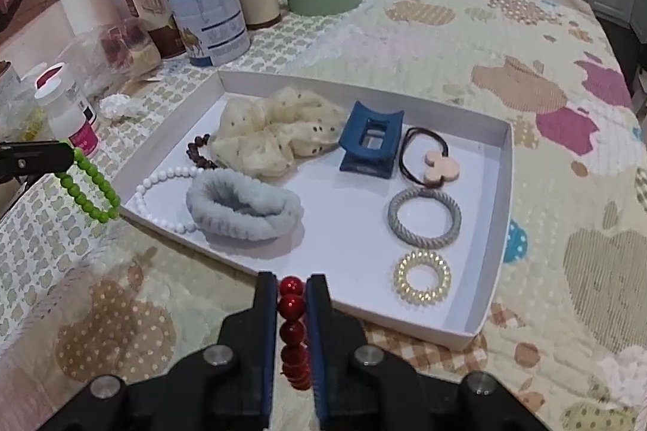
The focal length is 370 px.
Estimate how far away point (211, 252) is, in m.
0.259
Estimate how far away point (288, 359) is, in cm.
11.8
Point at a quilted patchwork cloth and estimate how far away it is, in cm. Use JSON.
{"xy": [64, 297], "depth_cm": 29.1}
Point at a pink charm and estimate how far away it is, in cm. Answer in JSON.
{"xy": [438, 168], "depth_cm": 29.7}
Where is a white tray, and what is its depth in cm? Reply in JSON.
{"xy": [342, 239], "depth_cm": 28.0}
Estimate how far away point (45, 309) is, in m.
0.285
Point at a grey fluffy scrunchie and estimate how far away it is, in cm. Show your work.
Location: (230, 203)
Endpoints: (187, 190), (295, 226)
Size in pixels = √((295 − 187)² + (226 − 190)²) = 114 px
True size ≈ 8.4 cm
Depth = focal length × true size / size in pixels = 370 × 8.4 / 114 = 27.3 cm
